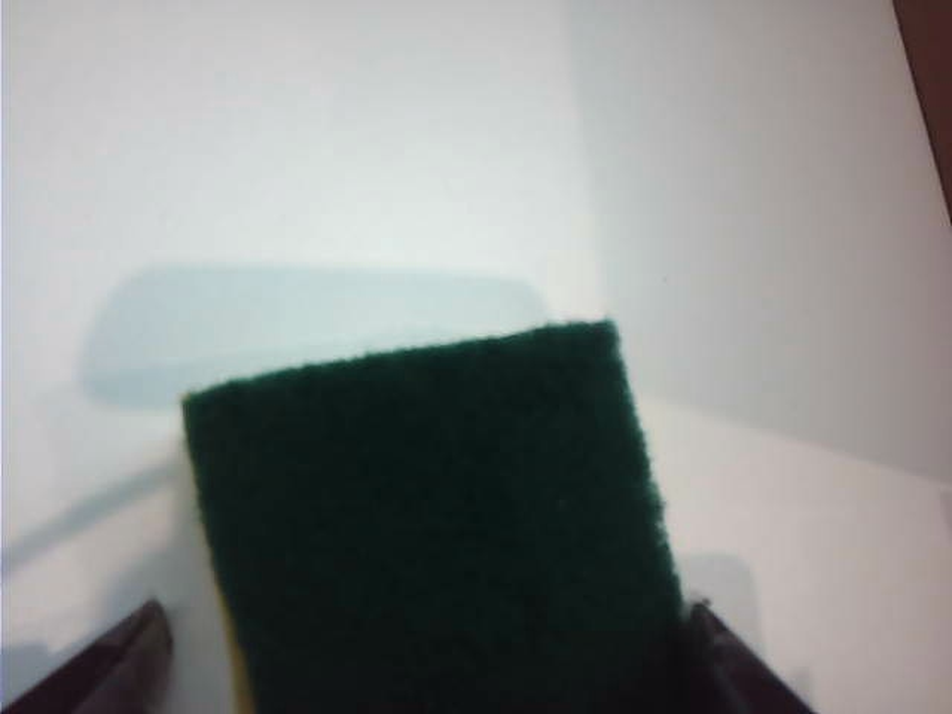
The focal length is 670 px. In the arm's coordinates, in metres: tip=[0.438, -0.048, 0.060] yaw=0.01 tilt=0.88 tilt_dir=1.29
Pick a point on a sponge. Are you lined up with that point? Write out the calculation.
Sponge: pixel (433, 521)
Going straight down, the gripper lands at: (422, 629)
Offset right in the image ≈ 0.000 m
Offset up in the image ≈ 0.015 m
Image right, in the arm's axes = (cos(yaw), sin(yaw)) = (cos(0.01), sin(0.01)) = (1.000, 0.010)
Image up, in the arm's axes = (-sin(yaw), cos(yaw)) = (-0.010, 1.000)
Move = offset right × image right + offset up × image up = 0.000 × (1.000, 0.010) + 0.015 × (-0.010, 1.000) = (0.000, 0.015) m
New position = tip + move = (0.438, -0.048) + (0.000, 0.015) = (0.438, -0.033) m
Distance to move = √(0.000² + 0.015²) = 0.015 m
Lined up (within 0.02 m)? 0.015 < 0.02, so yes
